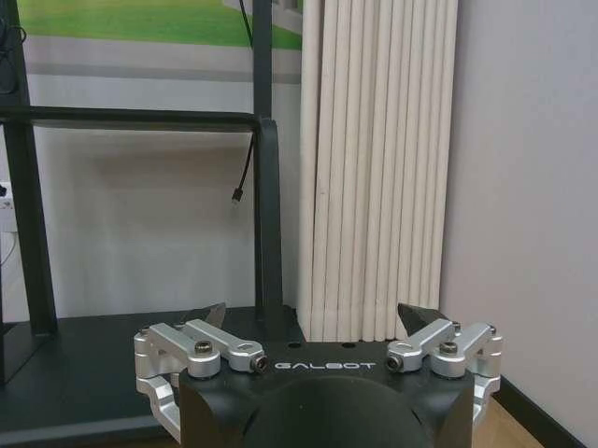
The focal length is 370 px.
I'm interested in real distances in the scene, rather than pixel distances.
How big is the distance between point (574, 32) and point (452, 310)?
653mm

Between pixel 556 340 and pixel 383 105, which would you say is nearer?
pixel 556 340

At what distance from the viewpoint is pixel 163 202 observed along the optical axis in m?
0.975

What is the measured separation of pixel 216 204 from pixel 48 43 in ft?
1.790

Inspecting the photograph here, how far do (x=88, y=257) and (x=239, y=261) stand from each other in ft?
1.318

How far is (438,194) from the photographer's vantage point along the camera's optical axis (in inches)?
36.34

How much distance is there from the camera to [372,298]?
0.954 metres

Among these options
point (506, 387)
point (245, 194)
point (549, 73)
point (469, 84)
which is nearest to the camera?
point (549, 73)

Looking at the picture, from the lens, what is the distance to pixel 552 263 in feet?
2.176

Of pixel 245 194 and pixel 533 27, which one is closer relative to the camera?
pixel 533 27

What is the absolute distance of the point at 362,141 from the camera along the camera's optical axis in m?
0.874

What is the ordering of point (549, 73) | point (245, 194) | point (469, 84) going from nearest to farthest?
1. point (549, 73)
2. point (469, 84)
3. point (245, 194)

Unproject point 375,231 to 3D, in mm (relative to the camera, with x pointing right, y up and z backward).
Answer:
(204, -12, -922)

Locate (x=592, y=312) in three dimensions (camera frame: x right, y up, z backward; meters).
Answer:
(0.489, -0.139, -0.594)

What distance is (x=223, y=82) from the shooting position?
3.077 ft

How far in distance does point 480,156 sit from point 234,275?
702 millimetres

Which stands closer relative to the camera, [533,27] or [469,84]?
[533,27]

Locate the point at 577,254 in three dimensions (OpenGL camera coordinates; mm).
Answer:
(482, -46, -616)

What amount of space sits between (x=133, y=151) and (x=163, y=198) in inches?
5.52

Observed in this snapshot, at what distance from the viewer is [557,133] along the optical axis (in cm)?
64.4

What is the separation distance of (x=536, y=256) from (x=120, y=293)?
1002 mm

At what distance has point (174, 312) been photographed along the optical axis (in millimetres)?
997

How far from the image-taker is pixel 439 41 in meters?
0.848
